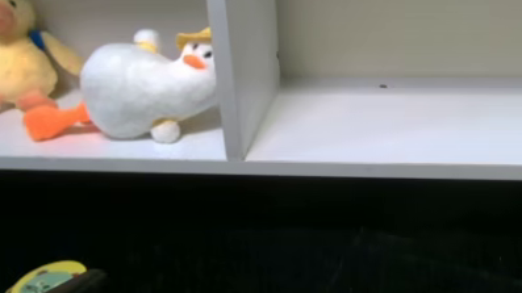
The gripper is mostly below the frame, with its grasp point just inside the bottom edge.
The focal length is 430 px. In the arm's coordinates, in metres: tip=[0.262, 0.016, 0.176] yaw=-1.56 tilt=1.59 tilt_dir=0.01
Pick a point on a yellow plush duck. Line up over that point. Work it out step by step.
Yellow plush duck: at (12, 49)
Going straight down, the gripper lands: below the image
Offset right in the image ~ -0.297 m
Offset up in the image ~ 0.319 m
Image right, in the arm's axes = (cos(yaw), sin(yaw)) = (cos(-1.56), sin(-1.56)) = (0.011, -1.000)
Image up, in the arm's axes = (-sin(yaw), cos(yaw)) = (1.000, 0.011)
Move = offset right * image right + offset up * image up = -0.297 * (0.011, -1.000) + 0.319 * (1.000, 0.011) = (0.316, 0.301) m
Goal = tip + move = (0.262, 0.016) + (0.316, 0.301) = (0.578, 0.317) m
Distance to move = sqrt(0.316**2 + 0.301**2) = 0.436 m
Lined up before moving (within 0.02 m)? 0.436 >= 0.02, so no
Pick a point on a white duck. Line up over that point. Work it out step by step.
White duck: at (146, 91)
Going straight down, the gripper lands: below the image
Offset right in the image ~ -0.141 m
Offset up in the image ~ 0.241 m
Image right, in the arm's axes = (cos(yaw), sin(yaw)) = (cos(-1.56), sin(-1.56)) = (0.011, -1.000)
Image up, in the arm's axes = (-sin(yaw), cos(yaw)) = (1.000, 0.011)
Move = offset right * image right + offset up * image up = -0.141 * (0.011, -1.000) + 0.241 * (1.000, 0.011) = (0.239, 0.144) m
Goal = tip + move = (0.262, 0.016) + (0.239, 0.144) = (0.501, 0.160) m
Distance to move = sqrt(0.239**2 + 0.144**2) = 0.279 m
Lined up before moving (within 0.02 m)? 0.279 >= 0.02, so no
